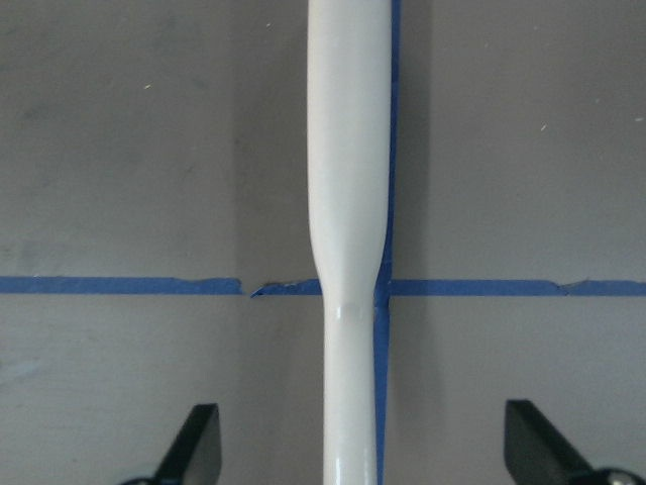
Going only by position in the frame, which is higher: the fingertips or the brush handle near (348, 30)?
the brush handle near (348, 30)
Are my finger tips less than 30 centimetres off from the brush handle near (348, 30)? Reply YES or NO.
YES
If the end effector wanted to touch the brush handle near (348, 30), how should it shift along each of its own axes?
0.2 centimetres left, 14.8 centimetres up and 6.8 centimetres forward
